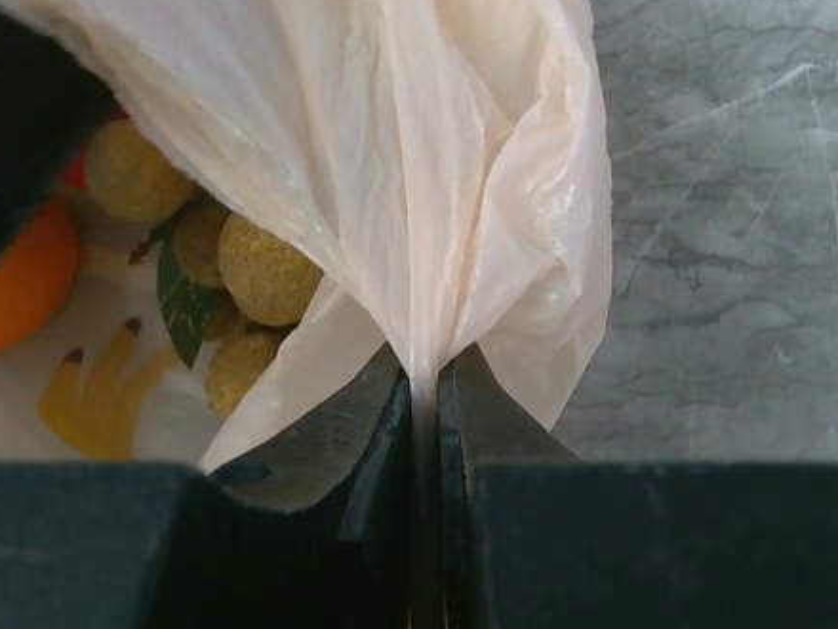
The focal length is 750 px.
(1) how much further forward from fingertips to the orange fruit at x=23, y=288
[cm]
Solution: 7 centimeters
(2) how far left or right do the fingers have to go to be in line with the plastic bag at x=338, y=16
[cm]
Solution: left 2 centimeters
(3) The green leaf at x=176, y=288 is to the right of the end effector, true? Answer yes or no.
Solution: no
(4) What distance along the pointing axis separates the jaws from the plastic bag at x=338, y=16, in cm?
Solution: 6 centimeters
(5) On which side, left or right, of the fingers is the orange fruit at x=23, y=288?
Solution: left
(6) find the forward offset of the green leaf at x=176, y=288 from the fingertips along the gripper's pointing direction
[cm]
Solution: 7 centimeters
